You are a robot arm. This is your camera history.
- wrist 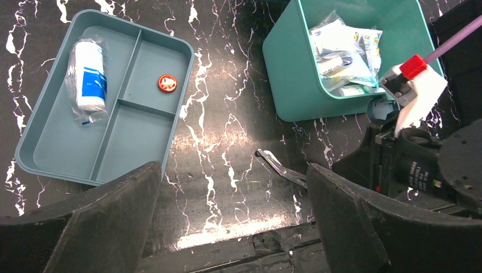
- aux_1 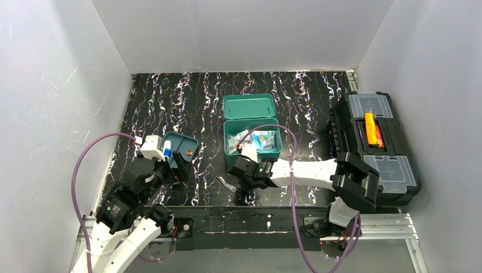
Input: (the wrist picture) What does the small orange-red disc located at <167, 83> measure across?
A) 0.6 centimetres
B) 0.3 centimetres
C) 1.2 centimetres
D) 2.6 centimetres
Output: D
